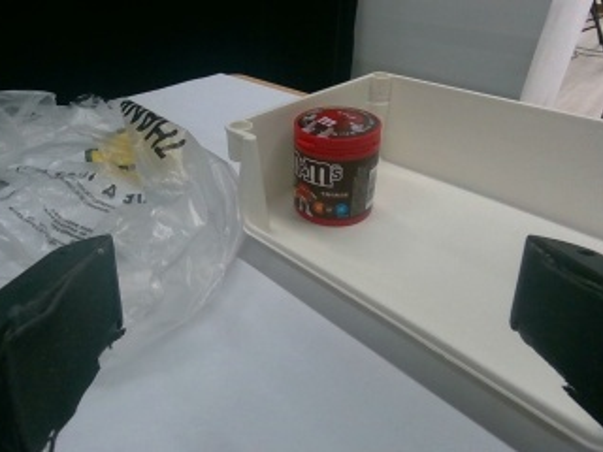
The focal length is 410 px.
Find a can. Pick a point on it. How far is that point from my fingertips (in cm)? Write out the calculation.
Where the fingertips would meet: at (312, 249), depth ≈ 11.2 cm
Can: at (338, 166), depth ≈ 28.8 cm
Ahead = object depth - fingertip depth = 28.8 - 11.2 = 17.6 cm
Right of the fingertips ≈ 3.2 cm
Down from the fingertips ≈ -4.8 cm
Straight-line distance = √(ahead² + right² + down²) = √(17.6² + 3.2² + (-4.8)²) = 18.5 cm
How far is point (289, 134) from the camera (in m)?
0.33
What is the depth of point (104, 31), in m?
1.06
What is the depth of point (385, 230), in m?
0.32
